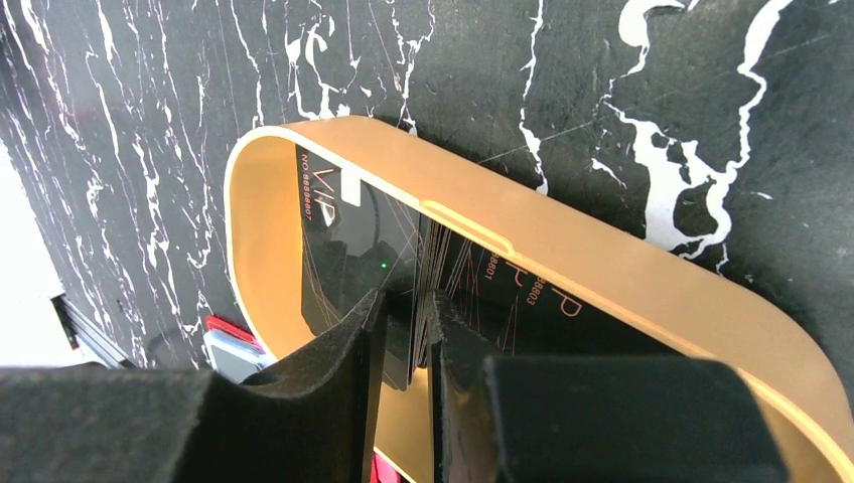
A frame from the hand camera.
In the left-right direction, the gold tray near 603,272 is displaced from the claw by 1.8 inches right.
